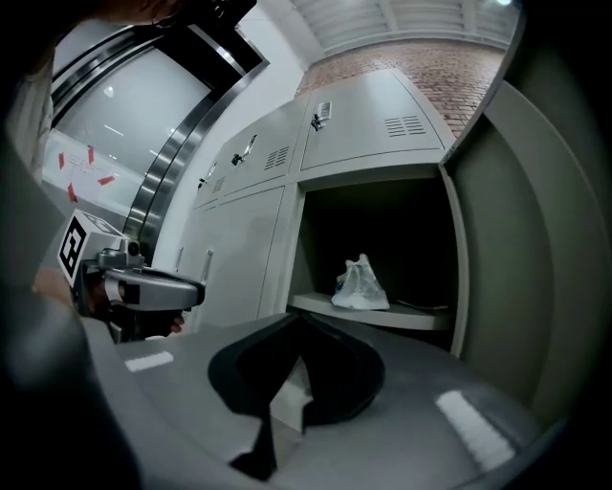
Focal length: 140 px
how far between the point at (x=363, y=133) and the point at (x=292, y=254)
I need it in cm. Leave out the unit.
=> 26.9
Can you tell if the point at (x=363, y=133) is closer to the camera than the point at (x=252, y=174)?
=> yes
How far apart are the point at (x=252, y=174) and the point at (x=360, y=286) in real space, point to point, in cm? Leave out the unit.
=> 37.8
